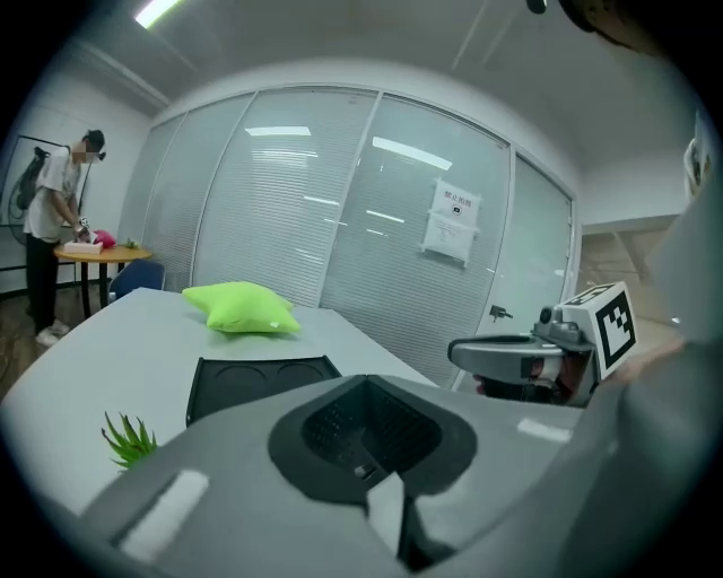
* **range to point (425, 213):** 93.8 cm
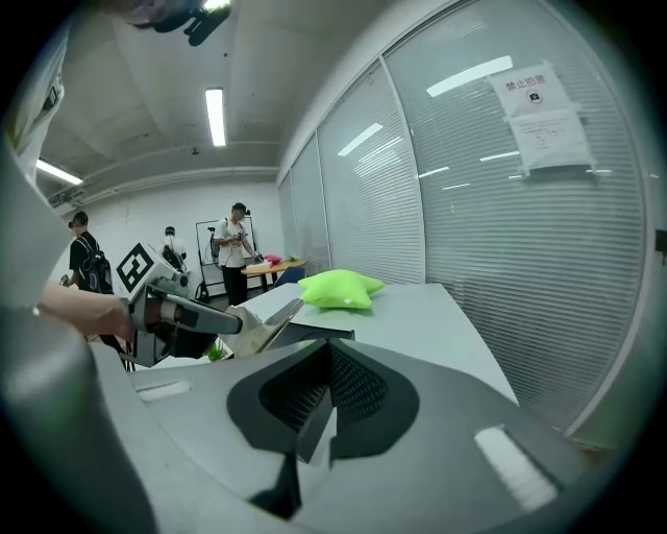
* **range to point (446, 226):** 67.9 cm
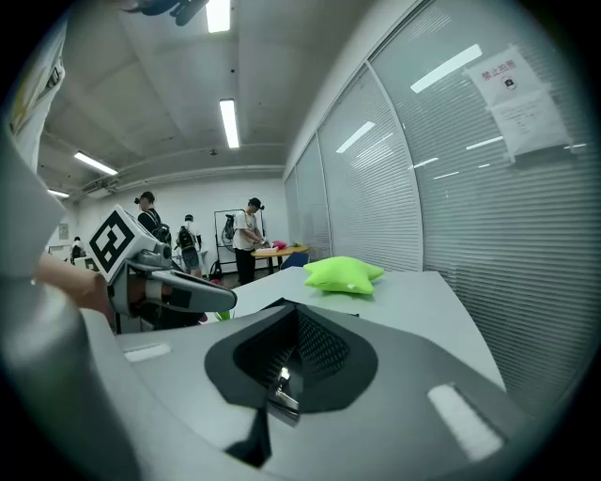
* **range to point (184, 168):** 286.2 cm
